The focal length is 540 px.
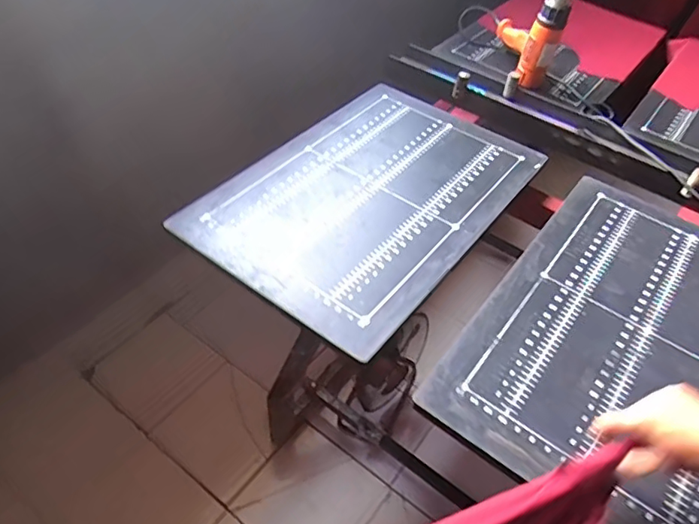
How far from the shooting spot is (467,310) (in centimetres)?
189.5

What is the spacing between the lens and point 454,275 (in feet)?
6.44

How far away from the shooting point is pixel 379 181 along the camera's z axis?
0.99m

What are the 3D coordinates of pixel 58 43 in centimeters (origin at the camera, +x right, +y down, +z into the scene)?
(-88.9, -66.7, 164.6)

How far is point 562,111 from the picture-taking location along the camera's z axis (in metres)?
1.16

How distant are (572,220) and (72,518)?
1.57 meters

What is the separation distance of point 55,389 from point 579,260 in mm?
1505

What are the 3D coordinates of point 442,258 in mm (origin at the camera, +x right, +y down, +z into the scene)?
(147, -6, 856)

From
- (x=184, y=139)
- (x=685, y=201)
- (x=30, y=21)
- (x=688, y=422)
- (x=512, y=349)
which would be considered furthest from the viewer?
(x=184, y=139)

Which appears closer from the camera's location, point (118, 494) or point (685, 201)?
point (685, 201)

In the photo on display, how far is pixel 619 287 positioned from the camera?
84.4 cm

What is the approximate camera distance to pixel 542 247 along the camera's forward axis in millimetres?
890

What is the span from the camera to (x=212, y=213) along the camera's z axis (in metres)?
0.90

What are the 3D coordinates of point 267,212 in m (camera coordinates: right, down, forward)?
(-0.138, -0.084, 0.915)

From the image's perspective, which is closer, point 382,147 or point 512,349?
point 512,349

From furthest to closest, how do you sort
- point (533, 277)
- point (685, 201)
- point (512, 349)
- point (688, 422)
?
point (685, 201) > point (533, 277) > point (512, 349) > point (688, 422)

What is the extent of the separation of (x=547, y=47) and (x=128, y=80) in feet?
4.30

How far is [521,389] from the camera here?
0.71m

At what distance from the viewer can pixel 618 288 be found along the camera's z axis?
33.20 inches

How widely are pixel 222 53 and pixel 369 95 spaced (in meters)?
0.94

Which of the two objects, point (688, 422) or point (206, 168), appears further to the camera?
point (206, 168)

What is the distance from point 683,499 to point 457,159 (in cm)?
66.3

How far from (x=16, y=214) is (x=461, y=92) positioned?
131.4 cm
